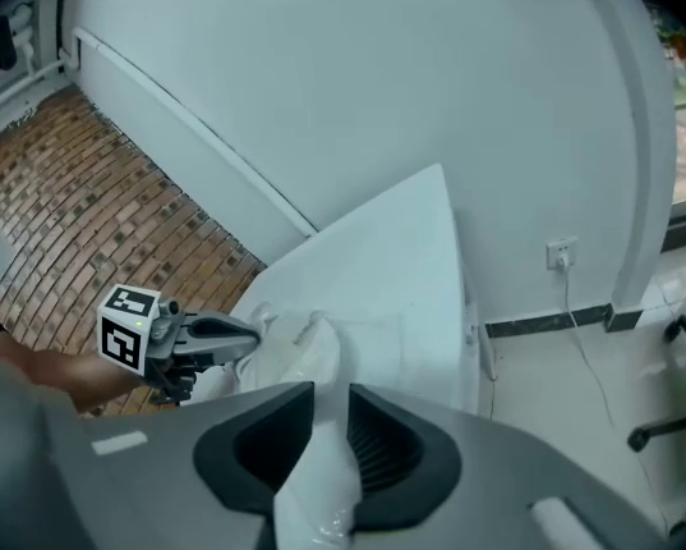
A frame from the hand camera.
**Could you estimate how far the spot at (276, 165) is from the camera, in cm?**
49 cm

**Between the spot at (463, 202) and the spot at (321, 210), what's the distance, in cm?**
38 cm

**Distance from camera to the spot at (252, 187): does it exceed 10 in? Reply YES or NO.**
YES

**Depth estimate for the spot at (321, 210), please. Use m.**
0.56 m

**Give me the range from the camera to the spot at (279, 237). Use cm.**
72 cm

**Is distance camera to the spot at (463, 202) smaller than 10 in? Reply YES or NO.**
NO

